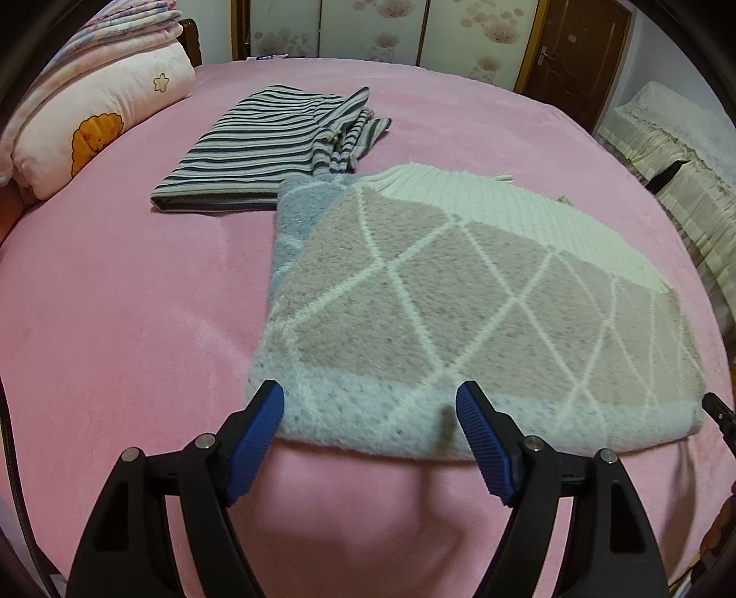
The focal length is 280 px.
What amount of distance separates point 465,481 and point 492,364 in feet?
0.215

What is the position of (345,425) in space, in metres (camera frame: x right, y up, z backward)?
(-0.009, -0.051, -0.120)

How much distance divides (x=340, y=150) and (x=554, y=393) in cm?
29.6

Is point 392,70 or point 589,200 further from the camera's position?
point 392,70

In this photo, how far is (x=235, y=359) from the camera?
160 mm

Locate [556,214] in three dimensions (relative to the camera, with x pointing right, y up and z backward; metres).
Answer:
(0.196, 0.100, -0.232)

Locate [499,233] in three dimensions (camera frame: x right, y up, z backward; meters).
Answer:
(0.102, 0.061, -0.196)

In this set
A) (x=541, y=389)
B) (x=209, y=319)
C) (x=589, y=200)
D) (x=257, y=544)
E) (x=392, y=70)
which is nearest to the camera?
(x=257, y=544)

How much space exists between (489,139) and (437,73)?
2.987 ft

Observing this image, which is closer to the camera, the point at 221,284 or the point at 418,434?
the point at 418,434

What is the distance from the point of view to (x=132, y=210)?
237 mm

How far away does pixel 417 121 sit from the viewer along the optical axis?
406 millimetres

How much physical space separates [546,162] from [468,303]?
443mm

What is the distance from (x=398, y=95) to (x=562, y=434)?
706 millimetres

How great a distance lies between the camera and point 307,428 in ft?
0.395

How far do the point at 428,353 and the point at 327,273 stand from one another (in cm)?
7.1

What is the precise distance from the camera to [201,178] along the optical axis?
0.785 ft

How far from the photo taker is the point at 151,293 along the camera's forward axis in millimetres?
179

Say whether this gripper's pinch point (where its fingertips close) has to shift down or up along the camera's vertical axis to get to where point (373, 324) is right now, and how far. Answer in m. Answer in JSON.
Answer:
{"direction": "up", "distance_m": 0.029}

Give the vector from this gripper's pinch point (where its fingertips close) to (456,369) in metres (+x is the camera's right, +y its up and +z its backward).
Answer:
(0.045, 0.006, -0.005)

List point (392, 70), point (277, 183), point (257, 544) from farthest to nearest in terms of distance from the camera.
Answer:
point (392, 70) > point (277, 183) > point (257, 544)

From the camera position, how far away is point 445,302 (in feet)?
0.514

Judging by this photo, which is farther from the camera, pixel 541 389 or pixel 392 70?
pixel 392 70

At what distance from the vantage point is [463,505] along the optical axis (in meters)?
0.118

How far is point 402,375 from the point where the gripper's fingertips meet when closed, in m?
0.018

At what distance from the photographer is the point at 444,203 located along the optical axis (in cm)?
21.0

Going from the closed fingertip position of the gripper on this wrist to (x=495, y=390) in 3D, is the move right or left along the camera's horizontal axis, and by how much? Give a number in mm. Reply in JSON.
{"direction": "right", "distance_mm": 66}
